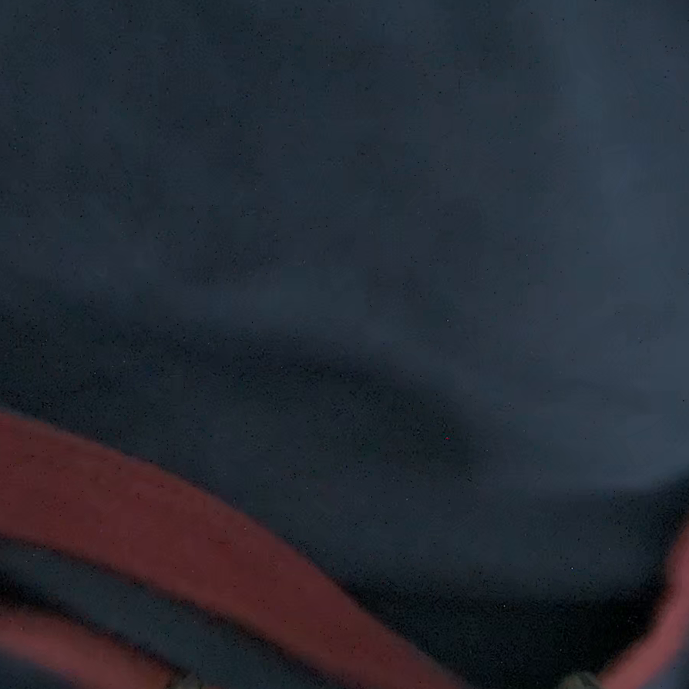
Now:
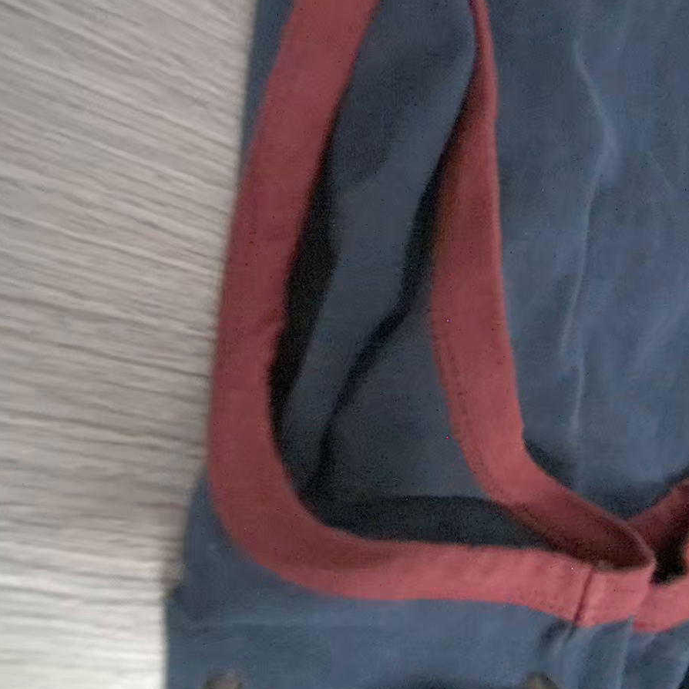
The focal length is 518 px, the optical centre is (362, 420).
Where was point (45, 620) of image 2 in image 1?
out of view
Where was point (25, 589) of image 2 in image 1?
out of view
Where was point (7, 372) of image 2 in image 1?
out of view
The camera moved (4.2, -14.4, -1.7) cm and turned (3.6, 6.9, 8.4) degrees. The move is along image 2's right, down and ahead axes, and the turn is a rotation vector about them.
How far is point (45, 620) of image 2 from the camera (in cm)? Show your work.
In image 1: out of view, so can't triangulate
Depth by eye ≈ 11.6 cm
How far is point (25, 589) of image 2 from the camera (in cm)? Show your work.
In image 1: out of view, so can't triangulate
Depth by eye ≈ 11.4 cm
